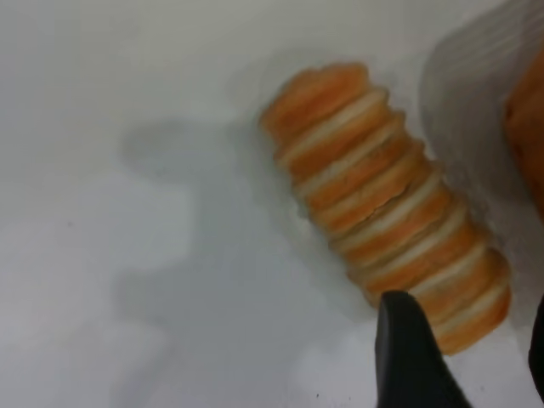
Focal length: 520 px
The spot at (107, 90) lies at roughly 10.1 in from the camera.
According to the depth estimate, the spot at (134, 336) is 10.3 in from the camera.
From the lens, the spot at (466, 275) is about 9.1 in away.
